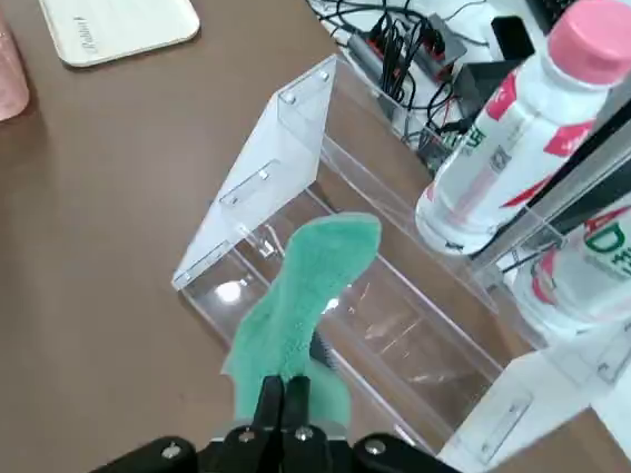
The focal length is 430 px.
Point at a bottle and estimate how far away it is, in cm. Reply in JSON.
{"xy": [535, 120], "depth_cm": 22.2}
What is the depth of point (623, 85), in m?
0.28
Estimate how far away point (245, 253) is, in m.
0.55
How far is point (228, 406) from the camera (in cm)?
46.8
